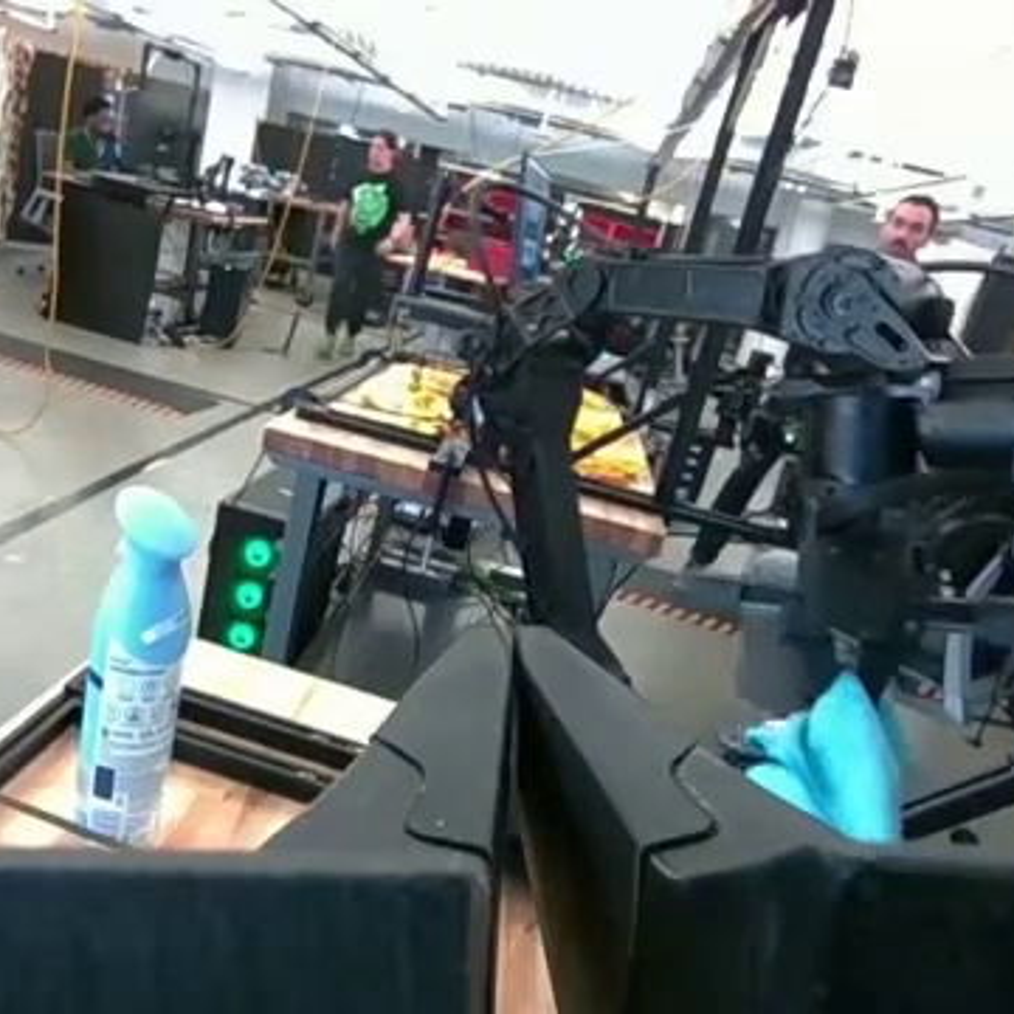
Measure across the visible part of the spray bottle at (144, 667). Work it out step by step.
Physical span ~ 5.4 cm
Edges: (91, 658), (177, 673)
Span in the image = sqrt((177 - 91)**2 + (673 - 658)**2) = 87 px
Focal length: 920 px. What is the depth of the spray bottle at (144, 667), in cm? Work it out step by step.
Distance from the camera = focal length * physical span / span in the image = 920 * 5.4 / 87 = 57.1 cm
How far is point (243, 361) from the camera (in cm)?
560.7
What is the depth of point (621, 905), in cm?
6.6
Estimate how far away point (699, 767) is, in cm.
7.0
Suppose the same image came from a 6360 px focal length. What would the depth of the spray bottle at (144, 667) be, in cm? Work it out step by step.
Distance from the camera = focal length * physical span / span in the image = 6360 * 5.4 / 87 = 394.8 cm
